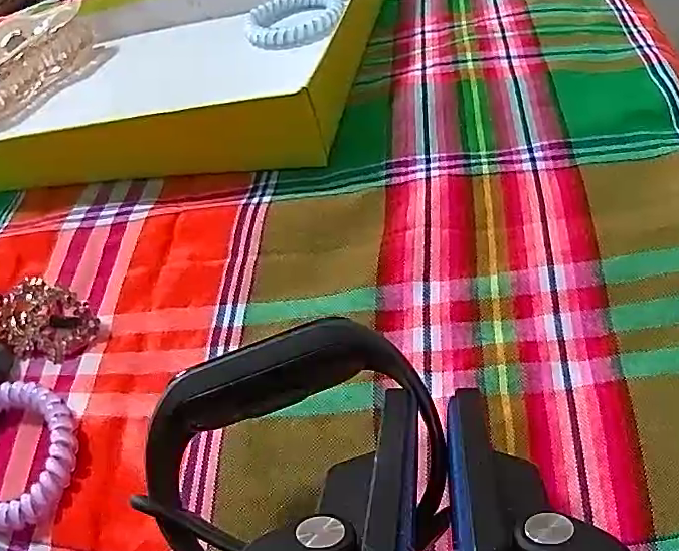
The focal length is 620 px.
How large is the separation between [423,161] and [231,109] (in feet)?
0.235

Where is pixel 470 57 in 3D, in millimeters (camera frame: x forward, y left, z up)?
(252, -55, 94)

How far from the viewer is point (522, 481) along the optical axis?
9.2 cm

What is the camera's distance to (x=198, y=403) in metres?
0.127

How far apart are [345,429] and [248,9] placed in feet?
0.878

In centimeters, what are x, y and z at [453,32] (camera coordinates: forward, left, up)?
(26.9, -5.1, 11.3)

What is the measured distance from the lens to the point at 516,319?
0.169m

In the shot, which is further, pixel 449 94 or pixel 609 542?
pixel 449 94

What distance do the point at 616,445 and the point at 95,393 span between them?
0.156 m

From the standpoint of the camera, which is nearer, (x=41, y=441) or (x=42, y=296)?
(x=41, y=441)

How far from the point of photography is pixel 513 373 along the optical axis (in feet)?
0.519

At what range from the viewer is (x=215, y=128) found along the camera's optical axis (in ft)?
0.732

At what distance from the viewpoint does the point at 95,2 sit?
0.355 m

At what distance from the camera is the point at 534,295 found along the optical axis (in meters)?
0.172

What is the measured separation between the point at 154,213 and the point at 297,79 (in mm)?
90

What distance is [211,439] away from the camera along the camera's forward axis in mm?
168

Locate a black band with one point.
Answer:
(270, 374)

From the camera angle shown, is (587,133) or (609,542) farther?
(587,133)
